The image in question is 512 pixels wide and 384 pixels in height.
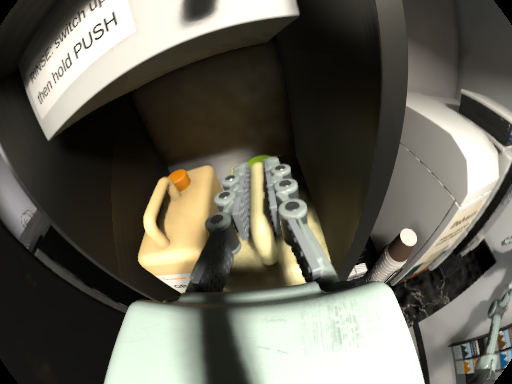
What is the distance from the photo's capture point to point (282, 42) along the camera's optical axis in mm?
166

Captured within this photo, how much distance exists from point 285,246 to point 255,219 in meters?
0.04

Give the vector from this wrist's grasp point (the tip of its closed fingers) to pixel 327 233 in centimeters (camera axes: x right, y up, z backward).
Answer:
(7.3, -5.2, -3.1)

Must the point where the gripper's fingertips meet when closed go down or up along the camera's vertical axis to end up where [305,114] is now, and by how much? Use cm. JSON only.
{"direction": "up", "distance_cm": 7.1}

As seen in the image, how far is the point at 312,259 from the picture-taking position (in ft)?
0.21

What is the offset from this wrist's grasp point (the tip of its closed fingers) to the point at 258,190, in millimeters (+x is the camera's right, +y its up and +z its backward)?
(0, -8, 16)

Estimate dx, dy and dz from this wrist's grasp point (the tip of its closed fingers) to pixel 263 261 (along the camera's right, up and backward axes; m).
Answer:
(0.004, -0.060, 0.020)

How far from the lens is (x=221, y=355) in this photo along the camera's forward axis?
0.095 feet

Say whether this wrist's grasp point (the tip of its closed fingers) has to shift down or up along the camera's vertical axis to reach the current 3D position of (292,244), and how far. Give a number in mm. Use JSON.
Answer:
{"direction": "down", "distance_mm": 35}

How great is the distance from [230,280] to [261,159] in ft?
0.43

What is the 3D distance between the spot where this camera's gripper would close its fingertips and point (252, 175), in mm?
7

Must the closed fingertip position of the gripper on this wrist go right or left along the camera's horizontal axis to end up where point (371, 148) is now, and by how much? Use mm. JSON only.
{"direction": "right", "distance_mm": 47}

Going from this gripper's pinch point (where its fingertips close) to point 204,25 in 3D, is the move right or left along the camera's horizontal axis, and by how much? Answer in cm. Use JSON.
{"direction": "left", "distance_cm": 2.6}

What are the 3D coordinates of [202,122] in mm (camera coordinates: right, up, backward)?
(-85, 110, -269)

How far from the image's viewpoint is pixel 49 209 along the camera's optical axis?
0.295ft

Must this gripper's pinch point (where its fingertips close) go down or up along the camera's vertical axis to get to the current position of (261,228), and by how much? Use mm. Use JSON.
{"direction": "down", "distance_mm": 31}

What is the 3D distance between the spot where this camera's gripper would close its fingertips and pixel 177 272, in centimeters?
14.3

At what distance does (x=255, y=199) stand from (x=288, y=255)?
0.165ft

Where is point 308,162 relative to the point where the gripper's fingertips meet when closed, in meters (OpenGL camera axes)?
(0.063, 0.028, -0.069)

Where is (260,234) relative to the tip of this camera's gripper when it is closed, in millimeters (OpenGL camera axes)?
(1, -35, 37)
